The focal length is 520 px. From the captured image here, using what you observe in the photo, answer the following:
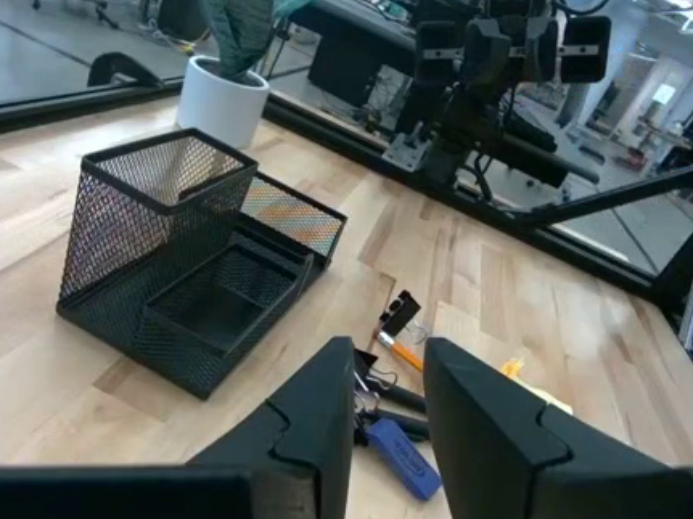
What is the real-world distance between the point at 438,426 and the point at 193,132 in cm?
30.3

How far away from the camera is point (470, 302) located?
0.523m

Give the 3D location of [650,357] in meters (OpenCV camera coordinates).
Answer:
(0.341, 0.110, 0.580)

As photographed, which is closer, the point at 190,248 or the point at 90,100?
the point at 190,248

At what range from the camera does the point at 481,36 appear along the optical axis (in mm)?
506

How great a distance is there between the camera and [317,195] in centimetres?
61.1

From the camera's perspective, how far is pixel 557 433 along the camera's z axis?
0.215 feet

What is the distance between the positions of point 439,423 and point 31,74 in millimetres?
3422

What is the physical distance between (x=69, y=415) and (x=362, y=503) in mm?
152

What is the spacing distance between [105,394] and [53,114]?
1.185 feet

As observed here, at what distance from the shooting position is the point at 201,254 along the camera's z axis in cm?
34.4

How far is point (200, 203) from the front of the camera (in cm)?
29.9

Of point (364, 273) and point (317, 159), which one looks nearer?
point (364, 273)

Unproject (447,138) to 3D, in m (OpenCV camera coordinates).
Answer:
(0.140, -0.166, 0.723)

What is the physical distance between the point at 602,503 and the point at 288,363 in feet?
1.004

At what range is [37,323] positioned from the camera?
0.949 feet

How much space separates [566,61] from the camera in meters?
0.509

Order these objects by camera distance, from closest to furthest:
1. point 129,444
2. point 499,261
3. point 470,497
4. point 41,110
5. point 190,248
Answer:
point 470,497, point 129,444, point 190,248, point 41,110, point 499,261

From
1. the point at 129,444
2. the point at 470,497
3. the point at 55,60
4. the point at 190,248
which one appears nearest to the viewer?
the point at 470,497

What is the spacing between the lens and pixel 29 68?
291.0 cm

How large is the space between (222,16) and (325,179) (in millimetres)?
218

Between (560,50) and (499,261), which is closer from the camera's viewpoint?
(560,50)

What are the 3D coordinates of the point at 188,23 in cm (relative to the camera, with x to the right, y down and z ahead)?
(-110.4, -165.5, 365.2)
